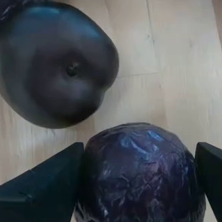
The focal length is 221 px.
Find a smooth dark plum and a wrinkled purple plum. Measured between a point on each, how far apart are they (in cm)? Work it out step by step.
Smooth dark plum: at (55, 63), depth ≈ 8.7 cm
Wrinkled purple plum: at (141, 176), depth ≈ 8.2 cm
Difference across the image ≈ 5.5 cm
Depth difference = 8.7 − 8.2 = 0.5 cm
Straight-line distance = √(difference across the image² + depth difference²) = √(5.5² + 0.5²) = 5.5 cm
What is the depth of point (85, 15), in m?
0.095
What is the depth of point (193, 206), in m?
0.088
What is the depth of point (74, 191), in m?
0.089
